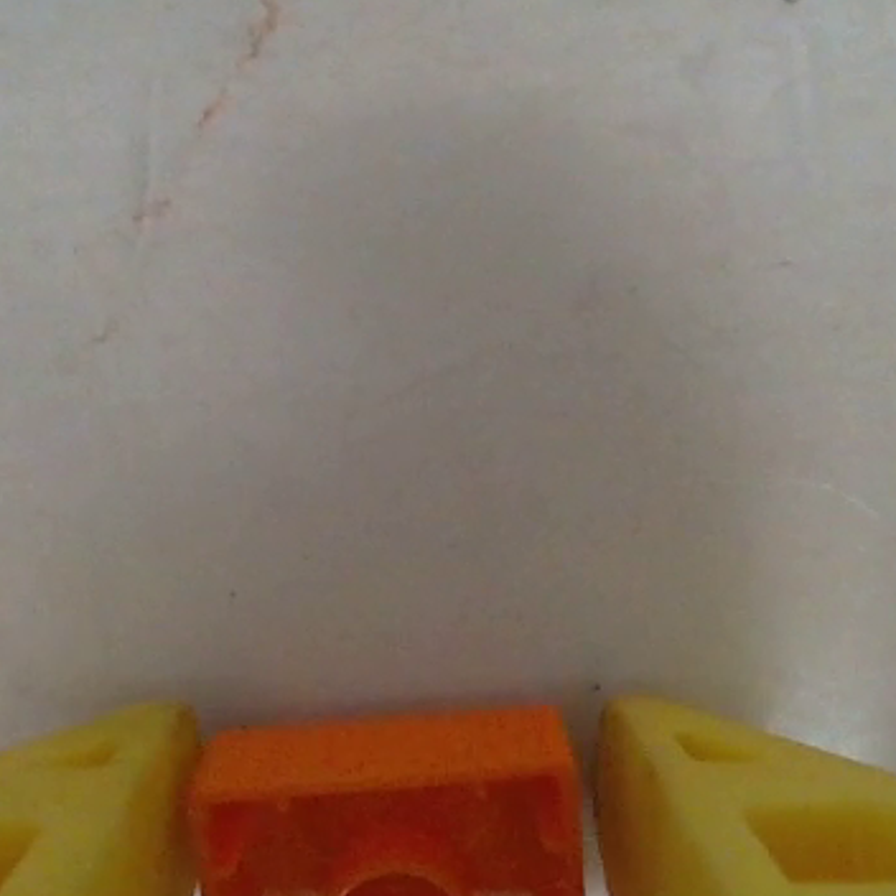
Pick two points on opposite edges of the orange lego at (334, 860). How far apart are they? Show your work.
Actual size ≈ 3.0 cm
Endpoints: (199, 868), (578, 847)
Apparent size = √((578 − 199)² + (868 − 847)²) = 380 px
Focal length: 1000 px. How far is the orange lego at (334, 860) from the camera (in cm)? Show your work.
Distance from the camera = focal length × actual size / apparent size = 1000 × 3.0 / 380 = 7.9 cm
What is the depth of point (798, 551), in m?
0.091
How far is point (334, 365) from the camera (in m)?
0.089
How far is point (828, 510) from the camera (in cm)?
9.0
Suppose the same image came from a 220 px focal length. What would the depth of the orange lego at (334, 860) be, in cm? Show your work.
Distance from the camera = focal length × actual size / apparent size = 220 × 3.0 / 380 = 1.7 cm
